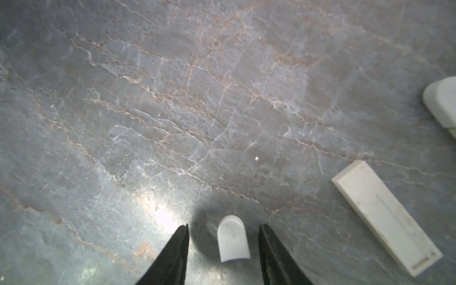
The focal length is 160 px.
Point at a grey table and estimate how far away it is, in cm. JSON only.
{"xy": [173, 98], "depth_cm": 10.8}
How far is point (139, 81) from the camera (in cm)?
11.1
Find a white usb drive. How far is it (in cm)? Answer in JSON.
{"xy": [385, 216], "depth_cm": 8.3}
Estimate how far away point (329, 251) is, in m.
0.092
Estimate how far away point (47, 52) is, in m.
0.122
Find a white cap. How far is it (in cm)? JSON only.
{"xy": [233, 239], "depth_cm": 9.3}
